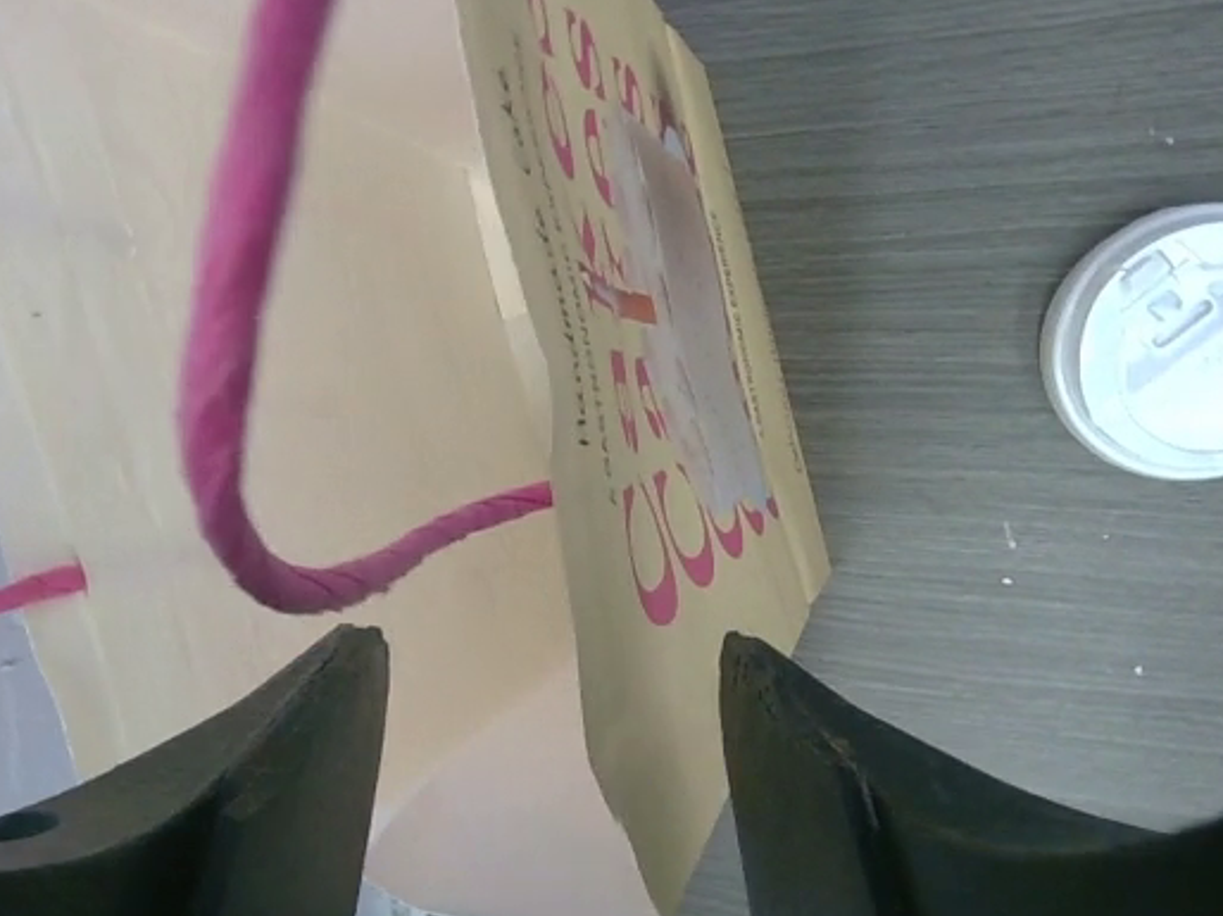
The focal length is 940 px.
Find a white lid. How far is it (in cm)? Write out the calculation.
Position in the image: (1186, 336)
Opposite edges: (1187, 208), (1187, 479)
Size in the image = 479 - 208 = 271 px
Real size ≈ 8.7 cm
Distance from the camera = focal length * real size / size in the image = 940 * 8.7 / 271 = 30.2 cm
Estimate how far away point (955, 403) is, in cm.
35.2
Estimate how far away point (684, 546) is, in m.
0.20
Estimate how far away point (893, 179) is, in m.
0.35
